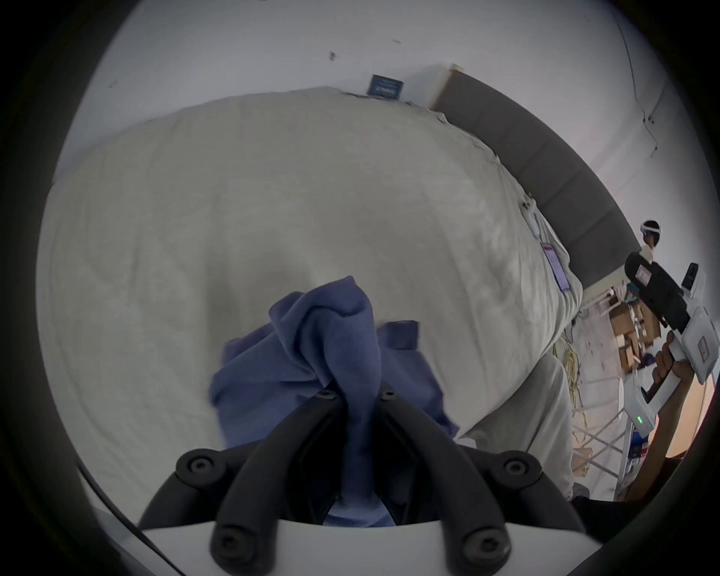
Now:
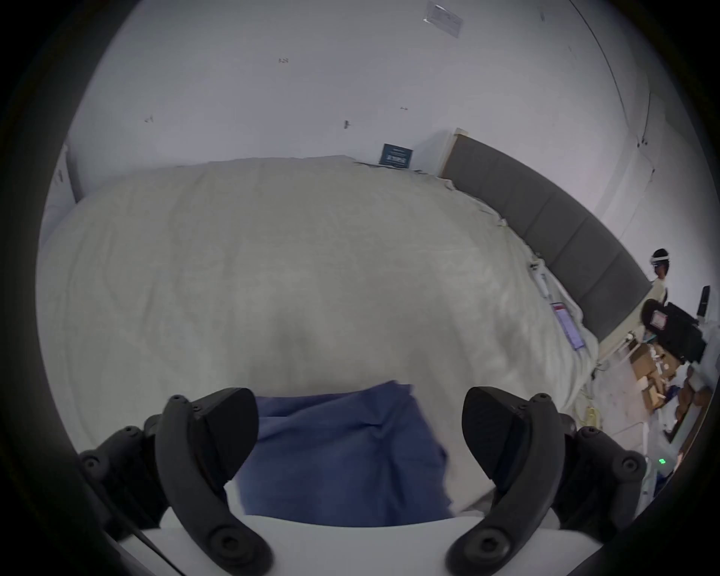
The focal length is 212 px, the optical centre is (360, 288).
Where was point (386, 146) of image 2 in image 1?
[375, 77]
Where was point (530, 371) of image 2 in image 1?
[521, 304]
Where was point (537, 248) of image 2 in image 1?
[530, 189]
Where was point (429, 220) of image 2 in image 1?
[422, 150]
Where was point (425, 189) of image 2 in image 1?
[416, 120]
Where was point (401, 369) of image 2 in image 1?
[402, 296]
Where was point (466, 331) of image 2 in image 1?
[461, 260]
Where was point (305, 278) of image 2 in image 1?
[298, 208]
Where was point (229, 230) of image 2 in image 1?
[212, 169]
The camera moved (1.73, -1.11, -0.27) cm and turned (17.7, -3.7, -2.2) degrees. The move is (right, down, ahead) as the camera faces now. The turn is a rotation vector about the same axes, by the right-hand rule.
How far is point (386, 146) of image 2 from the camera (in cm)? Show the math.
Match in image 1: (375, 77)
Lens distortion: too large to triangulate
Depth by eye: about 94.9 cm
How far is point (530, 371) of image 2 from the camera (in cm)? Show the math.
Match in image 1: (521, 304)
Lens distortion: too large to triangulate
Depth by eye: about 31.1 cm
